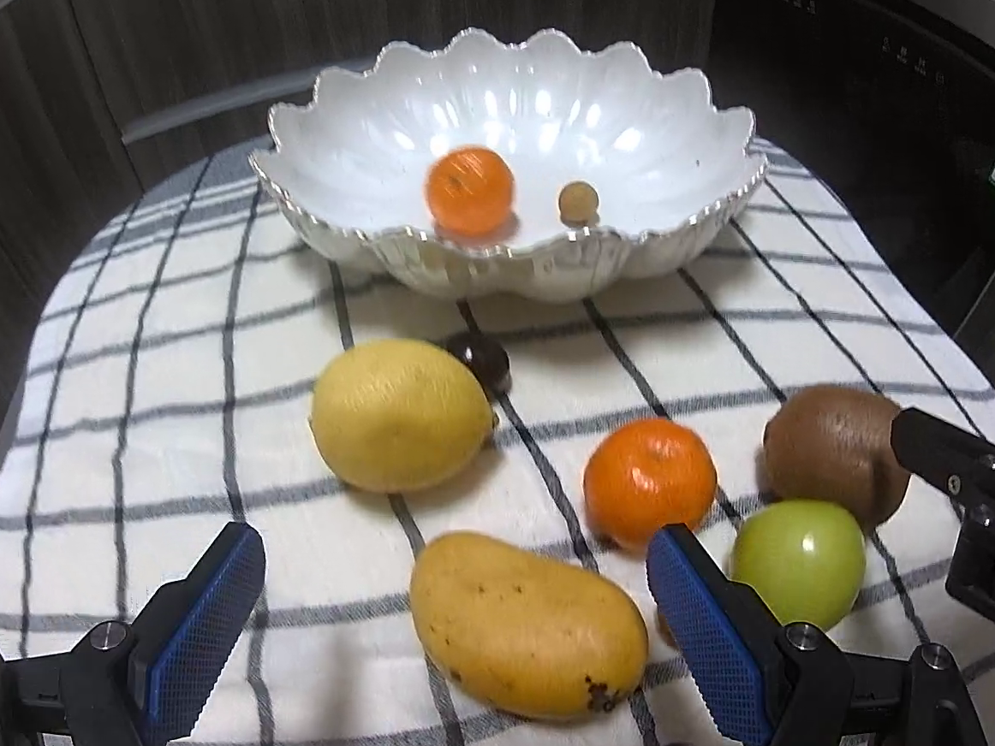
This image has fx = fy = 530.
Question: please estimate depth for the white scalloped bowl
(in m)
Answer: approx. 0.189m

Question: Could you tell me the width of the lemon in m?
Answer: approx. 0.058m

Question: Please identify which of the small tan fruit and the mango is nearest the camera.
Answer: the mango

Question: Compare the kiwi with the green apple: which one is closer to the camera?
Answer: the green apple

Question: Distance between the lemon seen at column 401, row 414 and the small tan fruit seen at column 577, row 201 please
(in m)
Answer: approx. 0.175m

